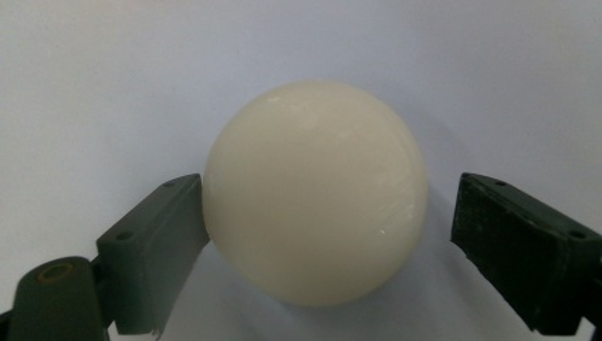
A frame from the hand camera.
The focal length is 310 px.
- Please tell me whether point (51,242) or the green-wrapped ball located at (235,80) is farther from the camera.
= Not in this picture.
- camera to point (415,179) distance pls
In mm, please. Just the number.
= 86
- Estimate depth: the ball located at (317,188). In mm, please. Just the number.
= 86
